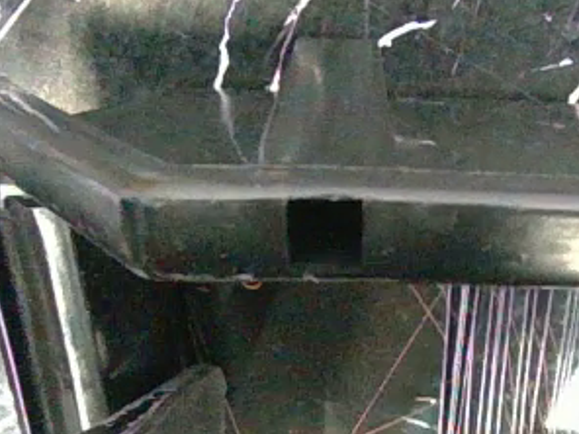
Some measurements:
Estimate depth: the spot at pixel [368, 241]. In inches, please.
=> Around 2.7 in
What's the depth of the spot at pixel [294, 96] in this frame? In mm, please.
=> Around 114 mm
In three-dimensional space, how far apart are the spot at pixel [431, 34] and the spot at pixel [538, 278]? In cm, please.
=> Around 8.0 cm
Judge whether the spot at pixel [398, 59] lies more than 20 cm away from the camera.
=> No
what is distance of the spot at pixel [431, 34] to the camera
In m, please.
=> Around 0.139 m
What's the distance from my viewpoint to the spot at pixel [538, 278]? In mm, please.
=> Around 69 mm
